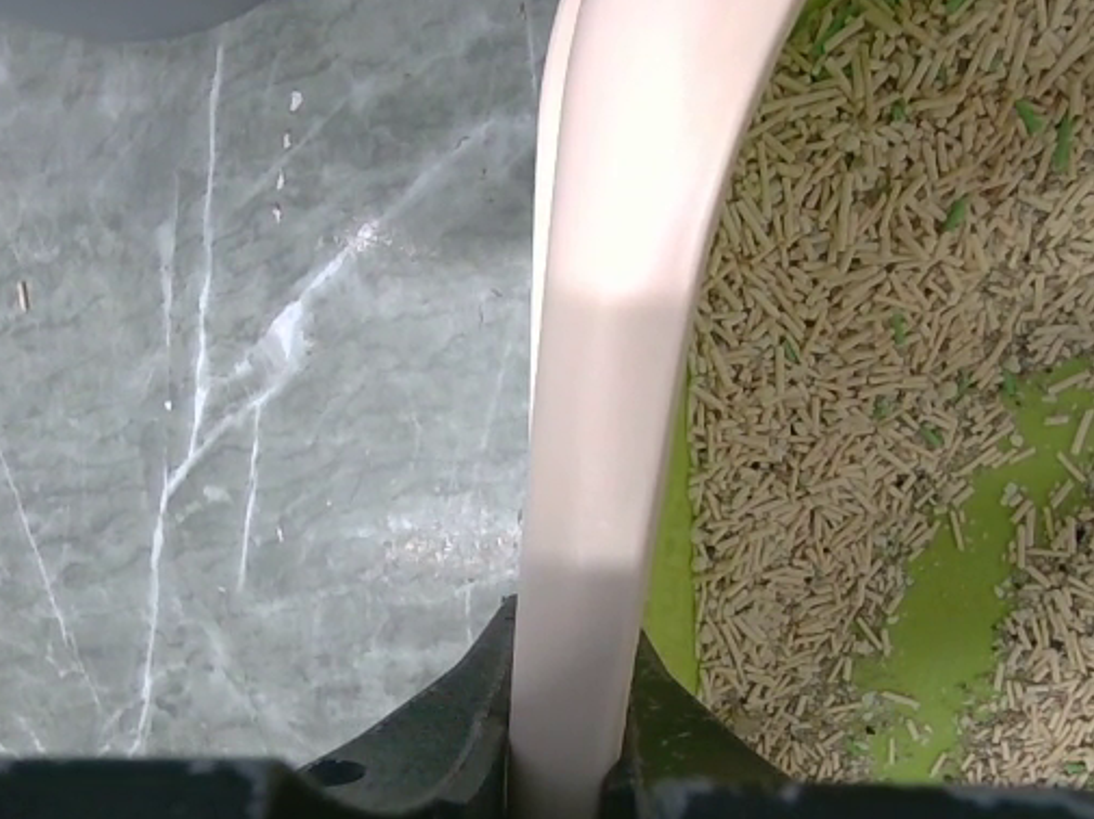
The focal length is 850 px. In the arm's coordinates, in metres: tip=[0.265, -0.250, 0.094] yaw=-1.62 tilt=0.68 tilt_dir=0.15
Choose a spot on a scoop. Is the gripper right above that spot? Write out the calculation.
Scoop: pixel (653, 74)
Going straight down, the gripper lands at: (642, 520)
Offset right in the picture ≈ 0.021 m
Offset up in the picture ≈ 0.068 m
Picture right, in the arm's axes = (cos(yaw), sin(yaw)) = (cos(-1.62), sin(-1.62)) = (-0.049, -0.999)
Picture up, in the arm's axes = (-sin(yaw), cos(yaw)) = (0.999, -0.049)
Move = offset right × picture right + offset up × picture up = 0.021 × (-0.049, -0.999) + 0.068 × (0.999, -0.049) = (0.067, -0.024) m
Target = tip + move = (0.265, -0.250) + (0.067, -0.024) = (0.332, -0.274) m
Distance to move = √(0.067² + (-0.024)²) = 0.071 m
Lined up (within 0.02 m)? 0.071 ≥ 0.02, so no
